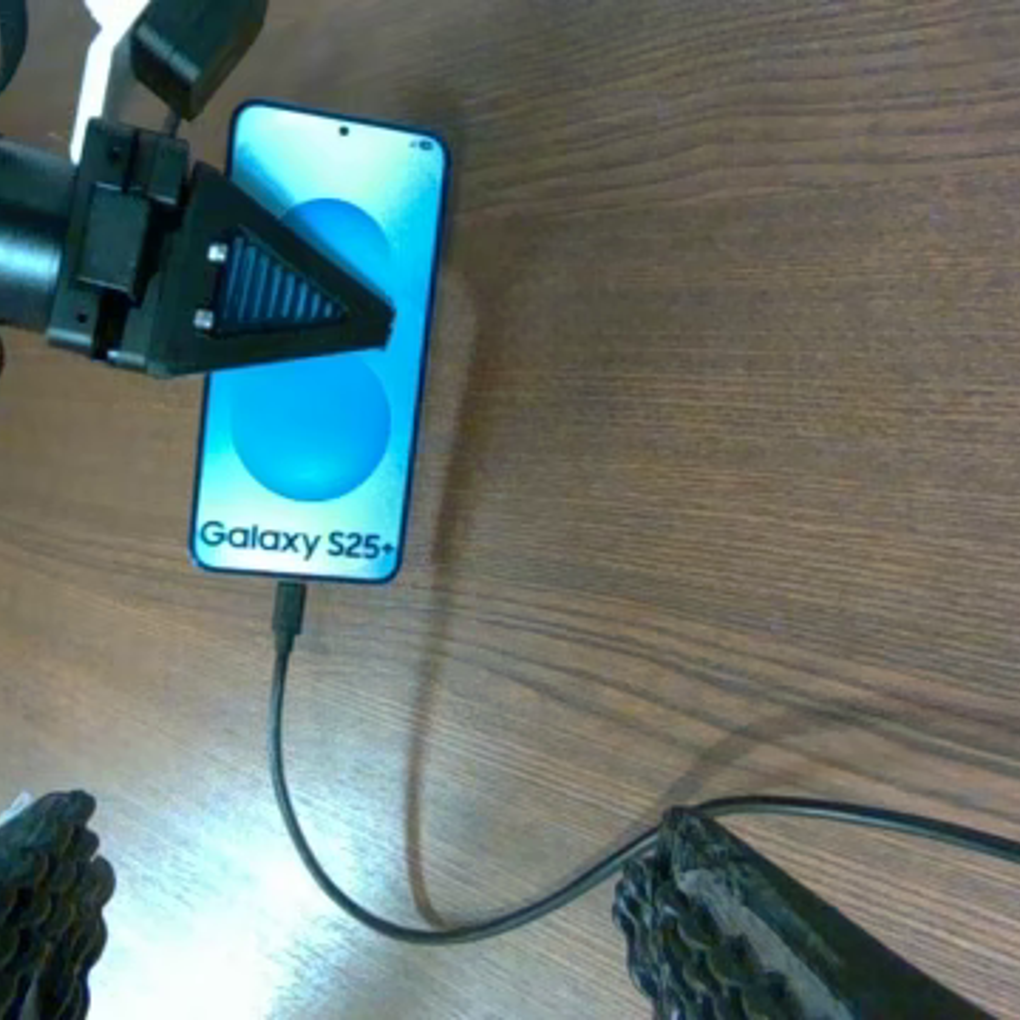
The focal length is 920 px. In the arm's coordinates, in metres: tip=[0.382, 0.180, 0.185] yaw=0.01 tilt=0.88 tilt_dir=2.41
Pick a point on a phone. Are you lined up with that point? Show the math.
Phone: pixel (307, 451)
Where the gripper would land, going straight down: (877, 705)
Offset right in the image ≈ -0.165 m
Offset up in the image ≈ 0.080 m
Image right, in the arm's axes = (cos(yaw), sin(yaw)) = (cos(0.01), sin(0.01)) = (1.000, 0.010)
Image up, in the arm's axes = (-sin(yaw), cos(yaw)) = (-0.010, 1.000)
Move = offset right × image right + offset up × image up = -0.165 × (1.000, 0.010) + 0.080 × (-0.010, 1.000) = (-0.166, 0.078) m
Goal = tip + move = (0.382, 0.180) + (-0.166, 0.078) = (0.216, 0.258) m
Length of the move = √((-0.166)² + 0.078²) = 0.183 m
Lined up (within 0.02 m)? 0.183 ≥ 0.02, so no
